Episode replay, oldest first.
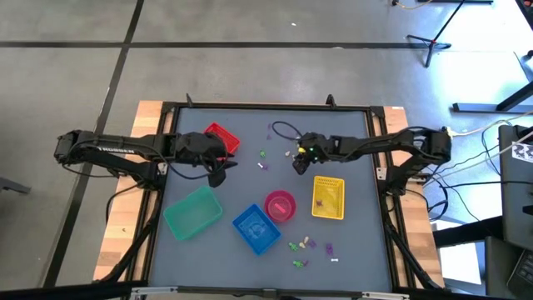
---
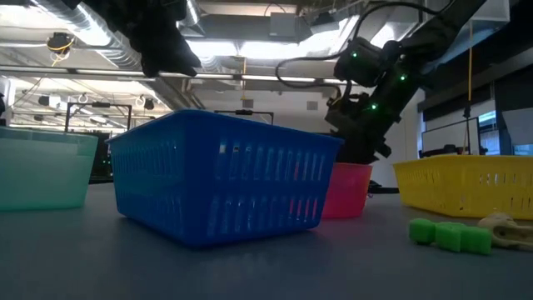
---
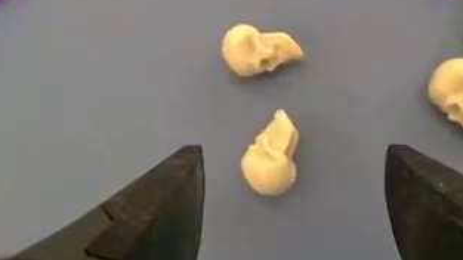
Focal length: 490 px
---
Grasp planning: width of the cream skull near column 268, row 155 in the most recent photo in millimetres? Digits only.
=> 15
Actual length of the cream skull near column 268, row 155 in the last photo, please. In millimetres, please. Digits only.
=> 21
